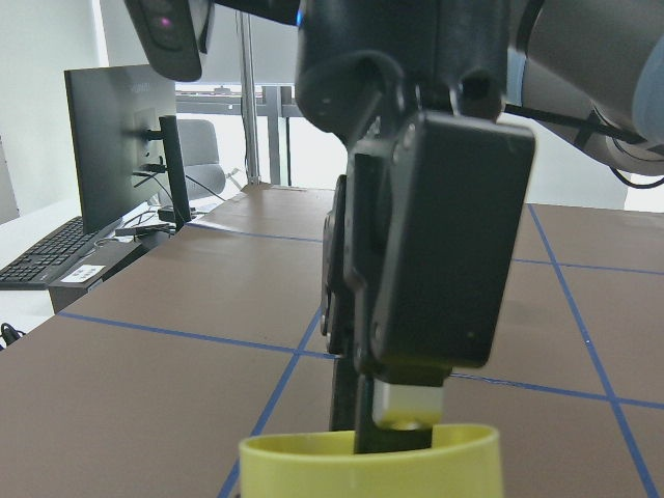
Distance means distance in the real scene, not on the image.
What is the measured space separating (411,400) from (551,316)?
27.65 inches

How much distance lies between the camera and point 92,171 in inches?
36.45

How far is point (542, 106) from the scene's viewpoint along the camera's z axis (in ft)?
1.283

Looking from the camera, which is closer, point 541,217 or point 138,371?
point 138,371

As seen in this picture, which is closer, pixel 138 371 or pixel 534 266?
pixel 138 371

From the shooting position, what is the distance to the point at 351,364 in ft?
0.655

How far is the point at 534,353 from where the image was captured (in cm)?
67.3

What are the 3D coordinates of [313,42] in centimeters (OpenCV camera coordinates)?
(-0.6, -7.0, 16.0)

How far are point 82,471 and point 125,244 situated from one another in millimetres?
691

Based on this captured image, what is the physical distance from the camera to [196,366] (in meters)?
0.640

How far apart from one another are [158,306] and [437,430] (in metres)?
0.709

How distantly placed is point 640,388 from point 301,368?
1.418 ft

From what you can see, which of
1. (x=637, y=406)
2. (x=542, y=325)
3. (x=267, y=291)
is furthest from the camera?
(x=267, y=291)

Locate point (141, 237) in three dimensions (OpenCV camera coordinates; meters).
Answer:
(-0.452, -0.033, 1.143)

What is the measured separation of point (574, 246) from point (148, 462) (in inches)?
36.04

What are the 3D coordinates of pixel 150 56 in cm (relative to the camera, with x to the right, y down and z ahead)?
(-7.2, -7.8, 19.2)

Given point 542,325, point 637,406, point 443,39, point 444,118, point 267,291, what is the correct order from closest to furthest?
point 444,118, point 443,39, point 637,406, point 542,325, point 267,291

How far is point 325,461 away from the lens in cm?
11.4

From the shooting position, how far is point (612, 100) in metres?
0.268

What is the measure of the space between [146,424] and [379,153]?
503mm

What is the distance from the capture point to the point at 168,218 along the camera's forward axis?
4.005 feet

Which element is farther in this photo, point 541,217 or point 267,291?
point 541,217

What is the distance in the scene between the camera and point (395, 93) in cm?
15.0
